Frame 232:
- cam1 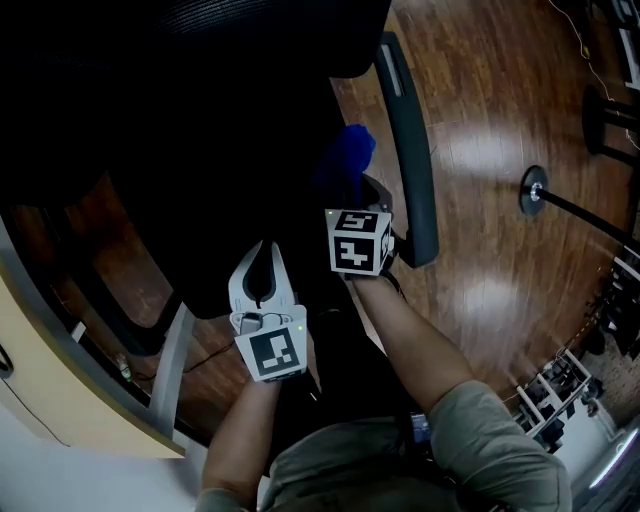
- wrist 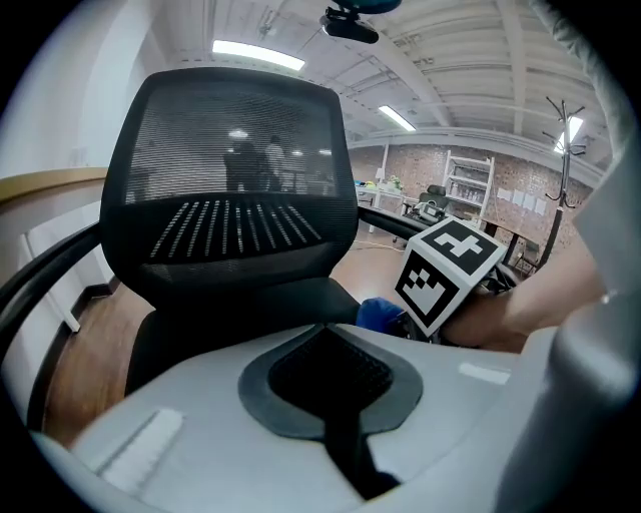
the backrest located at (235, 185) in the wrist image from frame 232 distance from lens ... 230 mm.
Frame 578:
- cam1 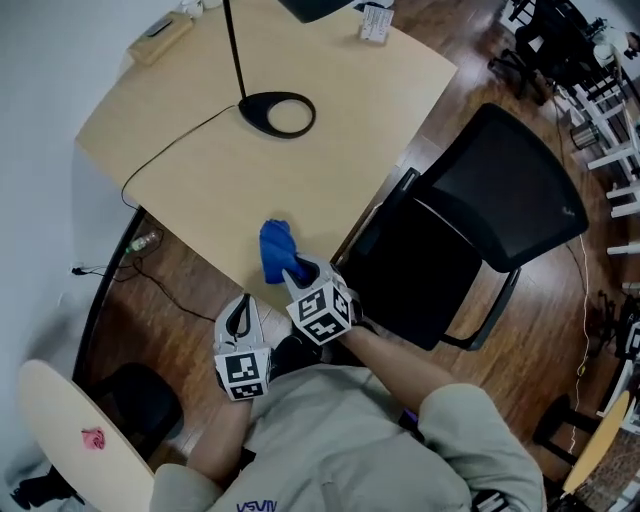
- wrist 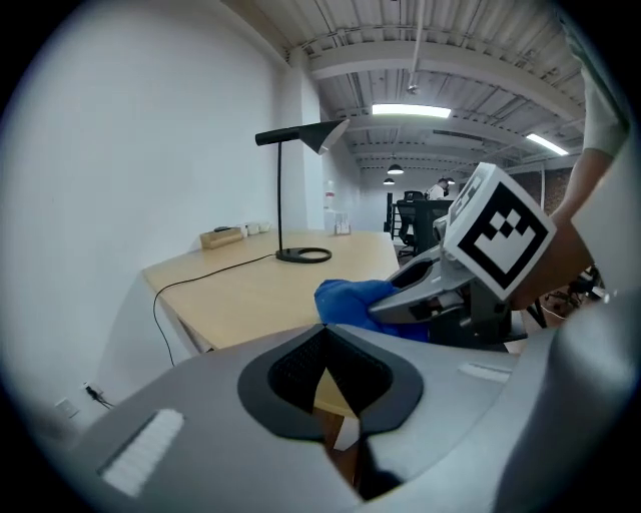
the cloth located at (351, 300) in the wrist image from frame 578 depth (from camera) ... 182 mm.
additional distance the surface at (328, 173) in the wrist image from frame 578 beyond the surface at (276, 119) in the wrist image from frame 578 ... 1394 mm.
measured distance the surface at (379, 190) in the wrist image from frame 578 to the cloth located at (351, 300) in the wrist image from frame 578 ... 5026 mm.
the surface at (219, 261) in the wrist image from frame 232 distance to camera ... 253 mm.
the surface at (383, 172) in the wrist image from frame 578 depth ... 4207 mm.
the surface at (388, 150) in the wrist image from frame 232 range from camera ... 3887 mm.
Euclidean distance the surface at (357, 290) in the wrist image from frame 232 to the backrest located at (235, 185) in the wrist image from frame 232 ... 1064 mm.
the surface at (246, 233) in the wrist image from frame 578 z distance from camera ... 990 mm.
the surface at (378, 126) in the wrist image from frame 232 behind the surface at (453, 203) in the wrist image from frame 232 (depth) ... 654 mm.
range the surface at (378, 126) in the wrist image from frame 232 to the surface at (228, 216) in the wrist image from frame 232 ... 5143 mm.
